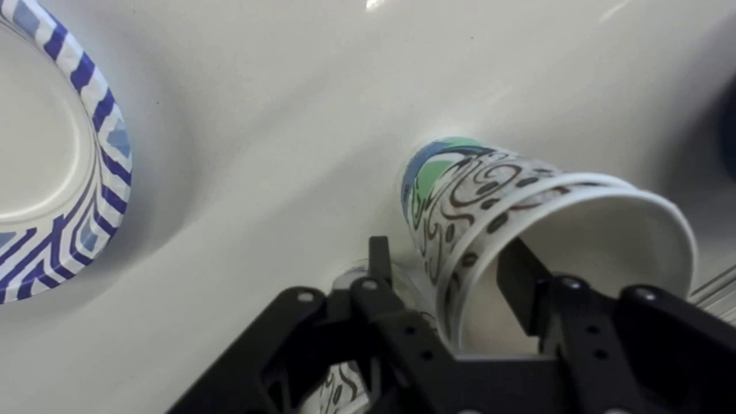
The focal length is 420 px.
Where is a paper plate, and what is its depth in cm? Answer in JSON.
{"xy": [65, 154], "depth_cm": 20.3}
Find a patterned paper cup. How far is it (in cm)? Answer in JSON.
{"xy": [479, 188], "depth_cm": 16.3}
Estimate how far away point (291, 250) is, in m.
0.252
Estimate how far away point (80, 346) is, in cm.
25.0
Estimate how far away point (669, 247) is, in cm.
14.9
